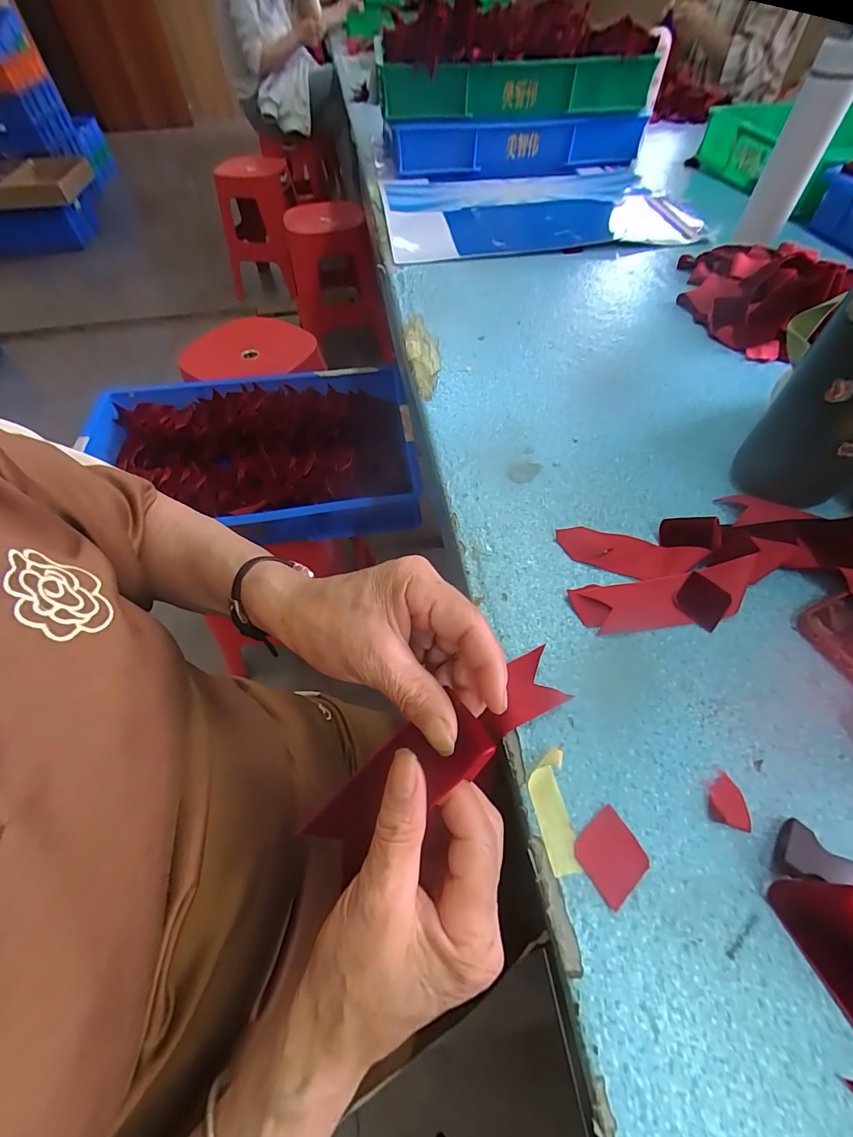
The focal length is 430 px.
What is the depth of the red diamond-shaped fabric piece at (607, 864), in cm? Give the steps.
Endpoints: (585, 825), (633, 889)
Real size: about 4.4 cm
Apparent size = sqrt((633 - 585)^2 + (889 - 825)^2) = 80 px
Distance from the camera = focal length * real size / apparent size = 430 * 4.4 / 80 = 23.7 cm
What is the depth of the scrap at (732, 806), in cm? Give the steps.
Endpoints: (722, 772), (744, 832)
Real size: about 3.7 cm
Apparent size = sqrt((744 - 722)^2 + (832 - 772)^2) = 64 px
Distance from the camera = focal length * real size / apparent size = 430 * 3.7 / 64 = 24.9 cm
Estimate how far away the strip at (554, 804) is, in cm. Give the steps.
Endpoints: (543, 756), (562, 877)
Real size: about 6.9 cm
Apparent size = sqrt((562 - 543)^2 + (877 - 756)^2) = 122 px
Distance from the camera = focal length * real size / apparent size = 430 * 6.9 / 122 = 24.3 cm
